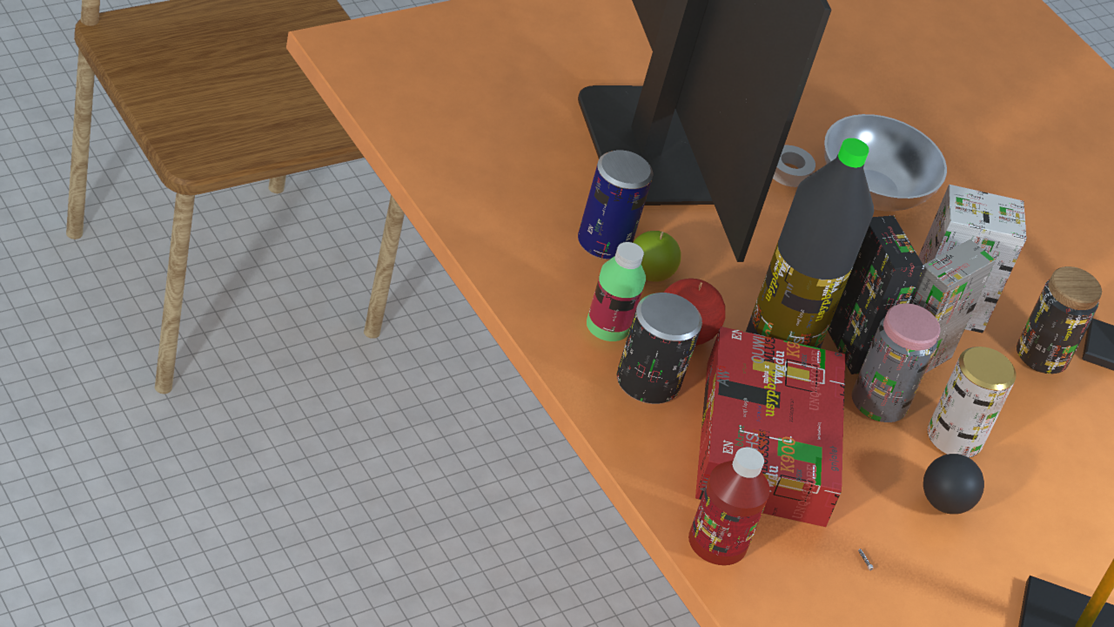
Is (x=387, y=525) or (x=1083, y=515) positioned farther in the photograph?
(x=387, y=525)

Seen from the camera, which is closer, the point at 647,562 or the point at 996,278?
the point at 996,278

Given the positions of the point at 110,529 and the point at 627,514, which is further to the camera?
the point at 110,529

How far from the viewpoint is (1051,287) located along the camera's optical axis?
266.2 centimetres

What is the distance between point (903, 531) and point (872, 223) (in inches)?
13.89

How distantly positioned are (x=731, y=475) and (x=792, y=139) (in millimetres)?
730

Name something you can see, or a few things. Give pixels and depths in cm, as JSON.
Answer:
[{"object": "can", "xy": [614, 203], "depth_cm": 265.4}]

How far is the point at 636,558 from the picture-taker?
3.640 metres

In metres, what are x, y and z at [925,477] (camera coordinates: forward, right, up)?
(2.515, 0.404, -0.180)

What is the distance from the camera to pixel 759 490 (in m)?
2.356

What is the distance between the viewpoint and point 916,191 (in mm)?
2909

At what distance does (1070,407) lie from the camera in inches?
106.22

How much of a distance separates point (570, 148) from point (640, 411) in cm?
44.2

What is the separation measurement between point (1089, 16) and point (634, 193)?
263.9cm

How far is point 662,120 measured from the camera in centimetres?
282.1

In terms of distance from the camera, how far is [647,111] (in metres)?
2.835

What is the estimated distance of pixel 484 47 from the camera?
2.965 metres

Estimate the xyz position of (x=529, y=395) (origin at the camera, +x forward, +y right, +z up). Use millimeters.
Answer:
(3849, -46, -138)
